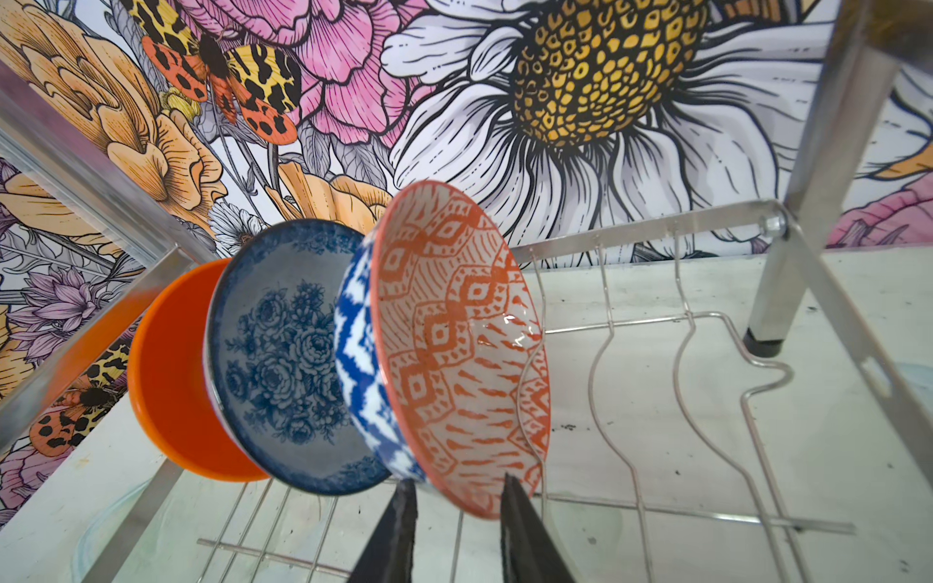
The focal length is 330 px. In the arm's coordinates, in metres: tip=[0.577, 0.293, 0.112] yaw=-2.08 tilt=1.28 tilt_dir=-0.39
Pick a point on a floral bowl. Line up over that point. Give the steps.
Floral bowl: pixel (280, 405)
Where the gripper would land: (453, 495)
Error right in the picture ≈ -0.091 m
Error up in the picture ≈ 0.050 m
Picture right, in the arm's axes = (cos(yaw), sin(yaw)) = (cos(-2.08), sin(-2.08)) = (-0.487, -0.873)
Picture up, in the arm's axes = (-sin(yaw), cos(yaw)) = (0.873, -0.487)
Move = error right × picture right + error up × picture up = -0.091 × (-0.487, -0.873) + 0.050 × (0.873, -0.487) = (0.088, 0.055) m
Target = tip + move = (0.577, 0.293) + (0.088, 0.055) = (0.665, 0.348) m
Length of the move = √(0.088² + 0.055²) = 0.104 m
Lined up before moving (within 0.02 m)? 0.104 ≥ 0.02, so no
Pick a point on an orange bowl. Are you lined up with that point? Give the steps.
Orange bowl: pixel (170, 399)
Where the gripper would land: (453, 495)
Error right in the picture ≈ -0.124 m
Error up in the picture ≈ 0.045 m
Picture right, in the arm's axes = (cos(yaw), sin(yaw)) = (cos(-2.08), sin(-2.08)) = (-0.487, -0.873)
Picture up, in the arm's axes = (-sin(yaw), cos(yaw)) = (0.873, -0.487)
Move = error right × picture right + error up × picture up = -0.124 × (-0.487, -0.873) + 0.045 × (0.873, -0.487) = (0.100, 0.086) m
Target = tip + move = (0.577, 0.293) + (0.100, 0.086) = (0.677, 0.379) m
Length of the move = √(0.100² + 0.086²) = 0.132 m
Lined up (within 0.02 m)? 0.132 ≥ 0.02, so no
